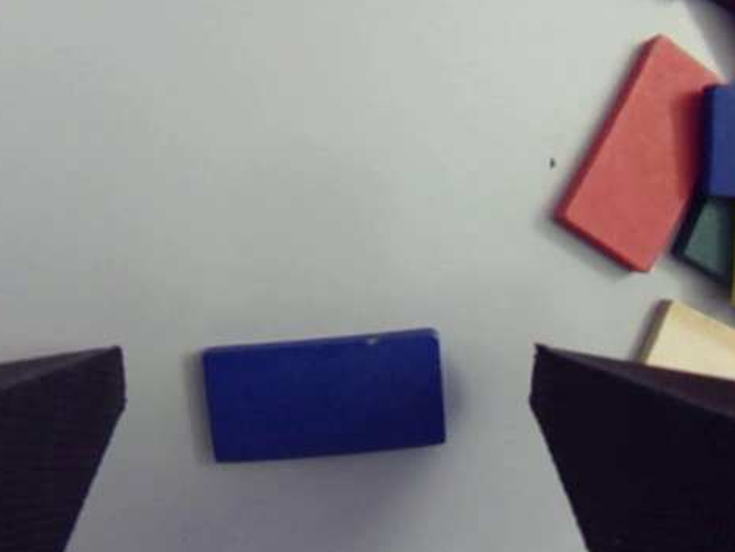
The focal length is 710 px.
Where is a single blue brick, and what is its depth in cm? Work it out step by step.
Location: (322, 394)
Edges: (207, 408), (442, 387)
Apparent span = √((442 − 207)² + (408 − 387)²) = 236 px
True span ≈ 4.2 cm
Depth = focal length × true span ÷ apparent span = 710 × 4.2 ÷ 236 = 12.6 cm
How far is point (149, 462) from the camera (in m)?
0.126
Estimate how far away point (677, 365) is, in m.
0.123
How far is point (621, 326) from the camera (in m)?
0.127
